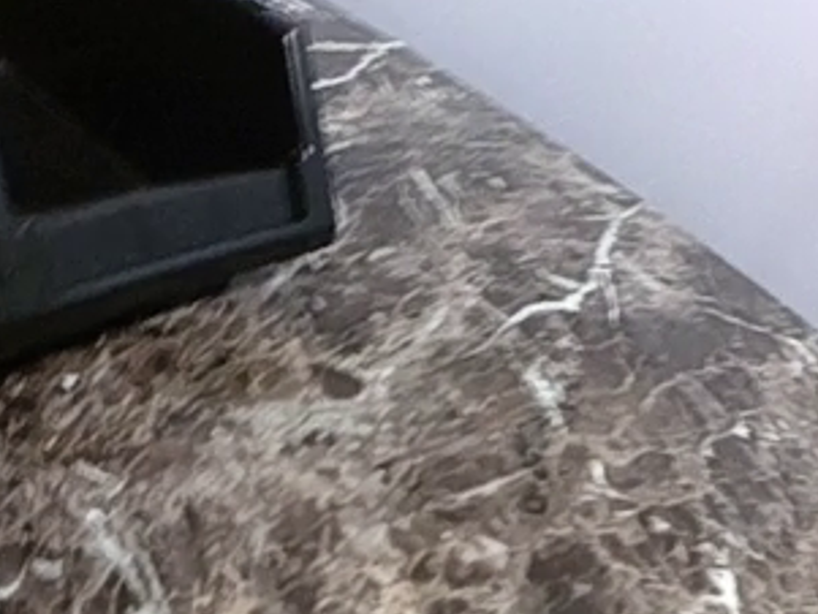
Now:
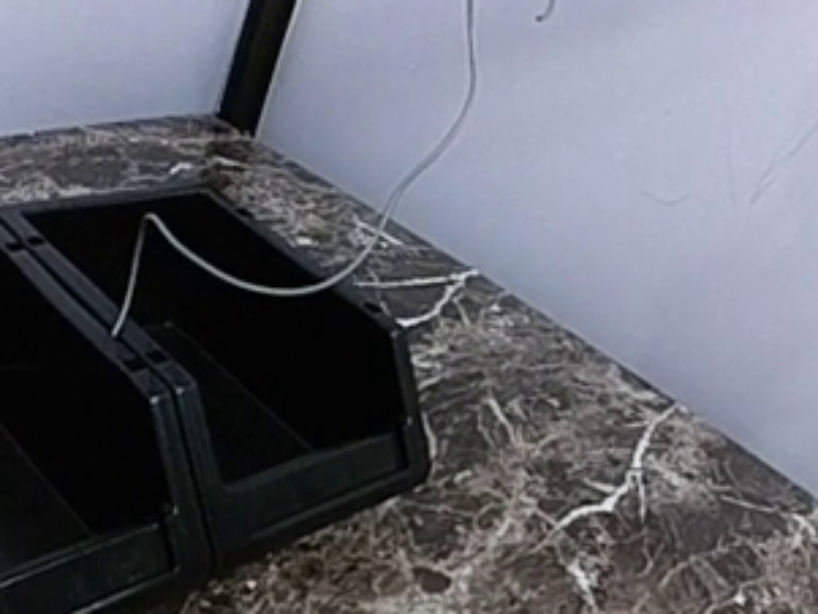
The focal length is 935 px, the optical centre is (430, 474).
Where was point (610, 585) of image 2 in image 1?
[581, 401]
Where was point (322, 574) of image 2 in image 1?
[176, 368]
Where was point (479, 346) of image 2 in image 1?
[404, 115]
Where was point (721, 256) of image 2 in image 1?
[697, 38]
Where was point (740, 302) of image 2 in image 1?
[718, 93]
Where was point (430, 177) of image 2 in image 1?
out of view
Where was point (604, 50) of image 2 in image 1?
out of view
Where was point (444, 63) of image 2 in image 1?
out of view
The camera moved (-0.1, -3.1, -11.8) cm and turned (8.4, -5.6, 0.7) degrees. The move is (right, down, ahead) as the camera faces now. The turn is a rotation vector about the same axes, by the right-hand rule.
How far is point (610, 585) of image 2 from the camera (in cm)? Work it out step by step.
Match in image 1: (581, 401)
Lens distortion: small
Without the rotation = (581, 401) rotated by (-8.4, 5.6, -0.7) degrees = (676, 536)
Shift in x = 676 - 610 = 66 px
Pixels from centre = 676 - 430 = 246 px
Depth = (focal length * move right - pixels from centre * move ahead) / shift = (935 * (-0.1) - 246 * (-11.8)) / 66 = (-93.5 - (-2902.8)) / 66 = 2809.3 / 66 = 42.6 cm
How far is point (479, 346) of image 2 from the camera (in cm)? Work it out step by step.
Match in image 1: (404, 115)
Lens distortion: too large to triangulate
Depth by eye: about 57.3 cm
